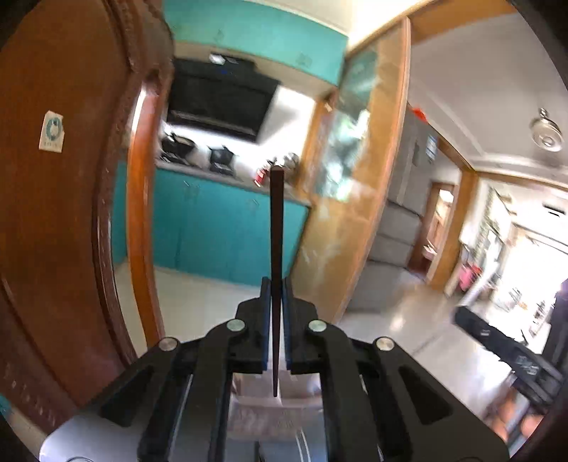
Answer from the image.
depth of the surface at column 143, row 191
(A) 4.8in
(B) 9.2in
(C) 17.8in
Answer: B
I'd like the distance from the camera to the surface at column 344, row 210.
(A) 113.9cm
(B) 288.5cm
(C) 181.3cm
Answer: A
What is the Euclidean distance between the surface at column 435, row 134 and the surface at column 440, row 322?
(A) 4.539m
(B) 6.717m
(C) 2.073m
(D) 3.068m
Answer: C
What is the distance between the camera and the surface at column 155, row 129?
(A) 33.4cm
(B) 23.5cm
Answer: B
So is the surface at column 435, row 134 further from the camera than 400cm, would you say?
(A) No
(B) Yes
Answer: A
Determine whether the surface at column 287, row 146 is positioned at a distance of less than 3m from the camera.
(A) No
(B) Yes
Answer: B
